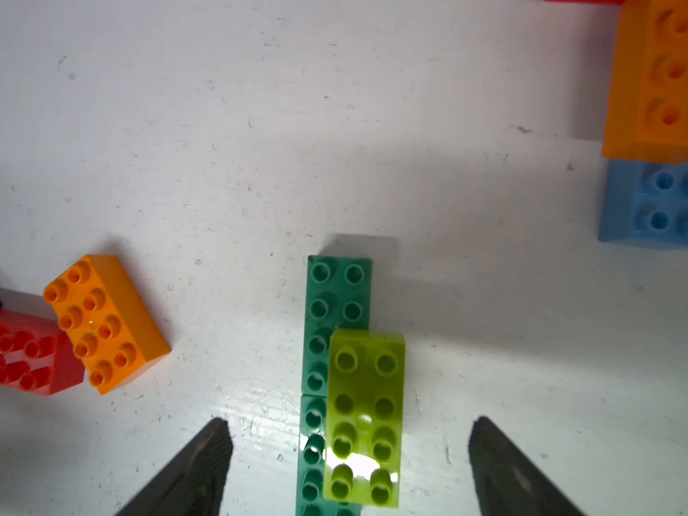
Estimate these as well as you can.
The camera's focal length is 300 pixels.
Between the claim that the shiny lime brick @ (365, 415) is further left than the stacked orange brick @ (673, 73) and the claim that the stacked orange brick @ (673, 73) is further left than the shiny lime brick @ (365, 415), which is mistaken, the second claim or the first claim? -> The second claim.
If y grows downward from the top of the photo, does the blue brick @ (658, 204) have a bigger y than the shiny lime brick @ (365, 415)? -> No.
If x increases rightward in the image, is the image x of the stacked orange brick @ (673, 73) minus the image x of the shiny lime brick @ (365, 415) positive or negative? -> Positive.
